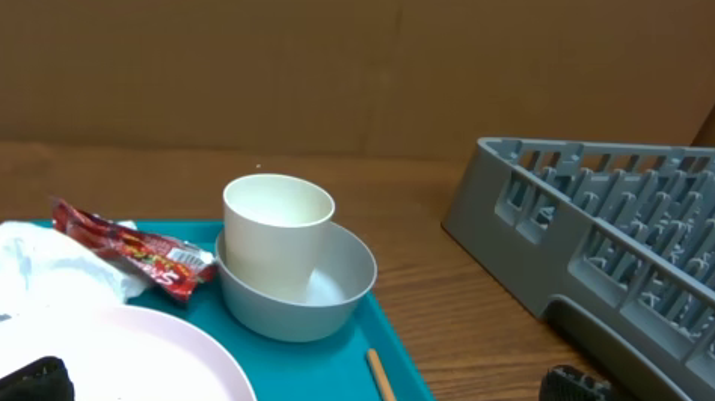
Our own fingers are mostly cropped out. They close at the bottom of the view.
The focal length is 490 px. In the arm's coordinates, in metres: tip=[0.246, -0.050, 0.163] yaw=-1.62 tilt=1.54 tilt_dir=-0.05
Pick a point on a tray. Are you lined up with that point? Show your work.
Tray: at (311, 377)
Where the gripper would land, going straight down: below the image
Error right in the image ≈ 0.034 m
Error up in the image ≈ 0.163 m
Image right, in the arm's axes = (cos(yaw), sin(yaw)) = (cos(-1.62), sin(-1.62)) = (-0.049, -0.999)
Image up, in the arm's axes = (-sin(yaw), cos(yaw)) = (0.999, -0.049)
Move = error right * image right + error up * image up = 0.034 * (-0.049, -0.999) + 0.163 * (0.999, -0.049) = (0.161, -0.042) m
Target = tip + move = (0.246, -0.050) + (0.161, -0.042) = (0.407, -0.092) m
Length of the move = sqrt(0.161^2 + (-0.042)^2) = 0.166 m
Lined up (within 0.02 m)? 0.166 >= 0.02, so no
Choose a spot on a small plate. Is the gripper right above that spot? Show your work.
Small plate: at (150, 367)
Where the gripper would land, going straight down: below the image
Error right in the image ≈ -0.065 m
Error up in the image ≈ 0.142 m
Image right, in the arm's axes = (cos(yaw), sin(yaw)) = (cos(-1.62), sin(-1.62)) = (-0.049, -0.999)
Image up, in the arm's axes = (-sin(yaw), cos(yaw)) = (0.999, -0.049)
Move = error right * image right + error up * image up = -0.065 * (-0.049, -0.999) + 0.142 * (0.999, -0.049) = (0.145, 0.058) m
Target = tip + move = (0.246, -0.050) + (0.145, 0.058) = (0.391, 0.008) m
Length of the move = sqrt(0.145^2 + 0.058^2) = 0.156 m
Lined up (within 0.02 m)? 0.156 >= 0.02, so no
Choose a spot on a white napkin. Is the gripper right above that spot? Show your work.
White napkin: at (20, 270)
Where the gripper would land, going straight down: below the image
Error right in the image ≈ -0.169 m
Error up in the image ≈ 0.202 m
Image right, in the arm's axes = (cos(yaw), sin(yaw)) = (cos(-1.62), sin(-1.62)) = (-0.049, -0.999)
Image up, in the arm's axes = (-sin(yaw), cos(yaw)) = (0.999, -0.049)
Move = error right * image right + error up * image up = -0.169 * (-0.049, -0.999) + 0.202 * (0.999, -0.049) = (0.210, 0.159) m
Target = tip + move = (0.246, -0.050) + (0.210, 0.159) = (0.456, 0.109) m
Length of the move = sqrt(0.210^2 + 0.159^2) = 0.263 m
Lined up (within 0.02 m)? 0.263 >= 0.02, so no
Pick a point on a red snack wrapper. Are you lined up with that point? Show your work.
Red snack wrapper: at (177, 264)
Where the gripper would land, going straight down: below the image
Error right in the image ≈ -0.069 m
Error up in the image ≈ 0.221 m
Image right, in the arm's axes = (cos(yaw), sin(yaw)) = (cos(-1.62), sin(-1.62)) = (-0.049, -0.999)
Image up, in the arm's axes = (-sin(yaw), cos(yaw)) = (0.999, -0.049)
Move = error right * image right + error up * image up = -0.069 * (-0.049, -0.999) + 0.221 * (0.999, -0.049) = (0.224, 0.058) m
Target = tip + move = (0.246, -0.050) + (0.224, 0.058) = (0.470, 0.008) m
Length of the move = sqrt(0.224^2 + 0.058^2) = 0.231 m
Lined up (within 0.02 m)? 0.231 >= 0.02, so no
